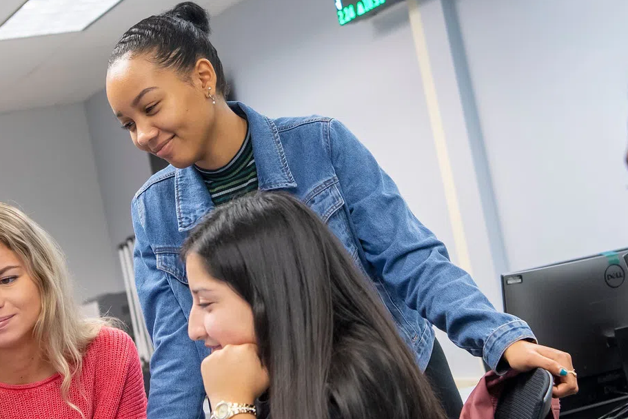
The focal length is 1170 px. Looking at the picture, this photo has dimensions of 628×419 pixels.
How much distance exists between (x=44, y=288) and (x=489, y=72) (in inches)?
136

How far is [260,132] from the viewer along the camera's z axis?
2.10 metres

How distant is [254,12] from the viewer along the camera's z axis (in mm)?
7145

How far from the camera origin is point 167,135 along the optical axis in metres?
1.98

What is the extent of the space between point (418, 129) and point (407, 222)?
3.78m

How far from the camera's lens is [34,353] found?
2.18 metres

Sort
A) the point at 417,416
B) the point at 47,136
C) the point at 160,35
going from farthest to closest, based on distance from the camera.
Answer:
the point at 47,136 → the point at 160,35 → the point at 417,416

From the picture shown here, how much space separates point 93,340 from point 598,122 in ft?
9.77

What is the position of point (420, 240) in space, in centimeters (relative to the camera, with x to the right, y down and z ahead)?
(19, 5, 203)

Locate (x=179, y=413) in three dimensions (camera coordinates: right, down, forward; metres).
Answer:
(-0.22, 0.33, 1.95)

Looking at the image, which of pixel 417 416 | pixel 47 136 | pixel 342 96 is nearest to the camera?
pixel 417 416

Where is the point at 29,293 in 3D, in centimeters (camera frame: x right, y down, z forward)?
(-51, 15, 213)

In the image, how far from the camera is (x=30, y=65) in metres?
7.74

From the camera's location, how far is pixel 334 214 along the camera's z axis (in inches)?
81.5

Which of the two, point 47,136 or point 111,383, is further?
point 47,136

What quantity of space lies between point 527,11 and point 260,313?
3639 mm

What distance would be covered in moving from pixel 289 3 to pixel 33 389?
4.85 metres

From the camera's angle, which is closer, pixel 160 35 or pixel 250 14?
pixel 160 35

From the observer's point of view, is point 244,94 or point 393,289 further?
point 244,94

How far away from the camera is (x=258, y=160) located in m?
2.10

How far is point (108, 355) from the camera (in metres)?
2.20

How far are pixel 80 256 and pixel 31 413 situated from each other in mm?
7556

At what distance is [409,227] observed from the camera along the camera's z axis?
6.76ft
